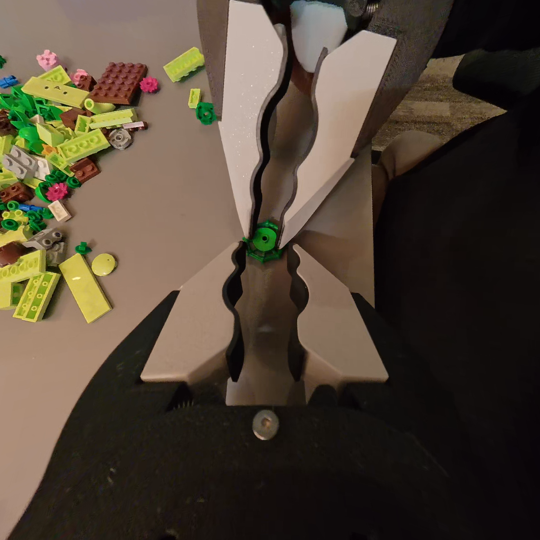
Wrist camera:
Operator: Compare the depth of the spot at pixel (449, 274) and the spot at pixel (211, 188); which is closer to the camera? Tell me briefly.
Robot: Looks like the spot at pixel (449, 274).
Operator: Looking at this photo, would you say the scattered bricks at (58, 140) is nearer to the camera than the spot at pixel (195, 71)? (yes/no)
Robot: yes
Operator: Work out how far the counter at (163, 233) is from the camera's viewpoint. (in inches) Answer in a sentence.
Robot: The camera is 6.4 inches from the counter at (163, 233).
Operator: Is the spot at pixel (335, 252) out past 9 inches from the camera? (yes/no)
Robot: no
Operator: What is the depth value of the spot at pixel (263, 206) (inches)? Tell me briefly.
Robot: Depth: 6.5 inches.
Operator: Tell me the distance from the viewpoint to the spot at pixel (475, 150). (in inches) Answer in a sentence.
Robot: The depth is 6.4 inches.
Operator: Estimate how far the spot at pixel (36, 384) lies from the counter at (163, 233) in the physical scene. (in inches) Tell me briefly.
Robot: 4.8 inches or so.
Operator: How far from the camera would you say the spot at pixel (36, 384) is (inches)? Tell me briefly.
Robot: About 5.5 inches from the camera.
